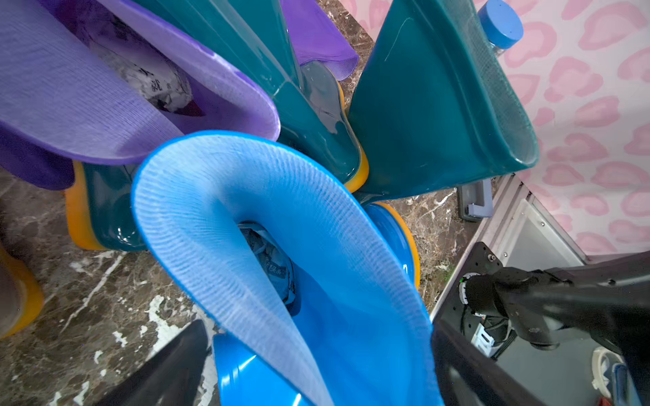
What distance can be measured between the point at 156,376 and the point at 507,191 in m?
0.691

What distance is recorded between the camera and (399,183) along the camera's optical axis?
0.246m

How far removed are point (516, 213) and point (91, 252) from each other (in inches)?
30.98

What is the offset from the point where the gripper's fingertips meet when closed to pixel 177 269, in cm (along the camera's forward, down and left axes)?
(-1.0, -2.7, 5.2)

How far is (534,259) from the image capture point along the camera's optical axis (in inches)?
19.83

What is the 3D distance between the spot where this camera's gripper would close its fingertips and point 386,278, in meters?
0.038

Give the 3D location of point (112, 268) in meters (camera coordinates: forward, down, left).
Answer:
(0.288, 0.078, 0.259)

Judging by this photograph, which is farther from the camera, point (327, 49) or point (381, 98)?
point (327, 49)

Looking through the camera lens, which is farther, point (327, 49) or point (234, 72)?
point (327, 49)

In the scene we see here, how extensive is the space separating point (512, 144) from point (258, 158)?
0.157 metres

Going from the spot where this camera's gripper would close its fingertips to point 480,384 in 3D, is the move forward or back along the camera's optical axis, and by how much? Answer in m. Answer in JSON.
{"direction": "back", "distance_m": 0.029}

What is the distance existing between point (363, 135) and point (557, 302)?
1.013ft

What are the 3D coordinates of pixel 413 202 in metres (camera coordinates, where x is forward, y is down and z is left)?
(0.450, 0.001, -0.191)

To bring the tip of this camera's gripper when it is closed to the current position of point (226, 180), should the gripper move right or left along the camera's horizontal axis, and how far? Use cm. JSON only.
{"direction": "left", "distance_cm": 4.4}

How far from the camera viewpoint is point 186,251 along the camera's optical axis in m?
0.091

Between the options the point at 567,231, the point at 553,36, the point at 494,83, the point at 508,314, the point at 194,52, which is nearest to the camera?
the point at 194,52

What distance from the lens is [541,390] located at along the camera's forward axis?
0.422 m

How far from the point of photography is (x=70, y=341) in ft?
0.853

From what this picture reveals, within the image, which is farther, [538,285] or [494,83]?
[538,285]

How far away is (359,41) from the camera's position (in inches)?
20.43

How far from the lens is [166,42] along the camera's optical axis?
10.2cm

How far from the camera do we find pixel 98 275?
282 mm

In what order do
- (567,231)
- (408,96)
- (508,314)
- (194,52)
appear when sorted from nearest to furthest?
(194,52) < (408,96) < (508,314) < (567,231)

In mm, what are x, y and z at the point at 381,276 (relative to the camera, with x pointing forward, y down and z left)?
(108, 33, -30)

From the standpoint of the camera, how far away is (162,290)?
0.297m

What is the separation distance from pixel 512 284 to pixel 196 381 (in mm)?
409

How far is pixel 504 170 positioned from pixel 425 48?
0.102 metres
